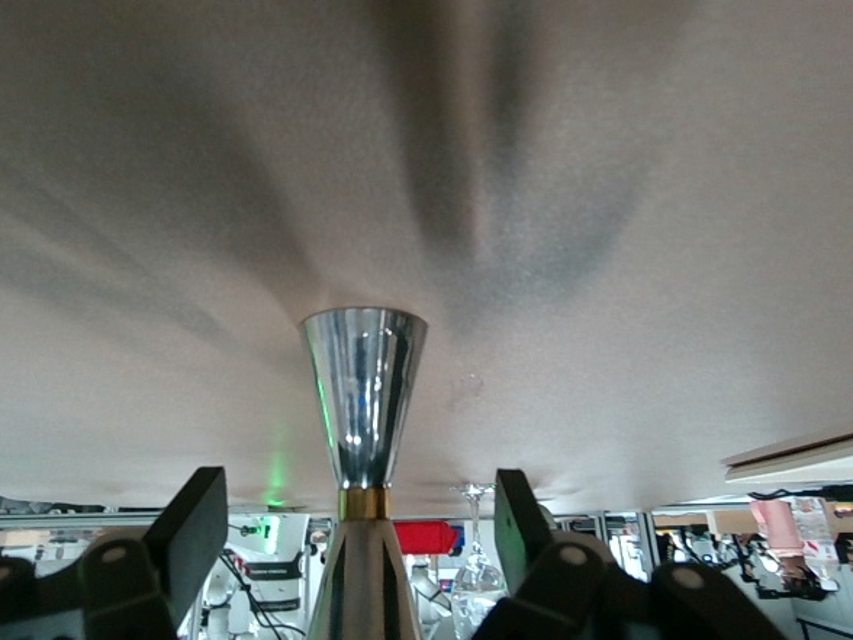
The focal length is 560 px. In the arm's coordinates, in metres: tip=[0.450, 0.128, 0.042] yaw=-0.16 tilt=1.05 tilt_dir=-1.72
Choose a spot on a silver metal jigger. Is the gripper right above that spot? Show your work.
Silver metal jigger: pixel (363, 392)
Spot straight below the gripper: (357, 343)
Error right in the image ≈ 0.003 m
Error up in the image ≈ 0.015 m (measured in the arm's xy plane; from this camera angle, the point appears below the landing spot)
Image right, in the arm's axes = (cos(yaw), sin(yaw)) = (cos(-0.16), sin(-0.16)) = (0.987, -0.159)
Image up, in the arm's axes = (-sin(yaw), cos(yaw)) = (0.159, 0.987)
Move = error right × image right + error up × image up = 0.003 × (0.987, -0.159) + 0.015 × (0.159, 0.987) = (0.005, 0.014) m
New position = tip + move = (0.450, 0.128) + (0.005, 0.014) = (0.455, 0.142) m
Distance to move = √(0.005² + 0.014²) = 0.015 m
Lined up (within 0.02 m)? 0.015 < 0.02, so yes
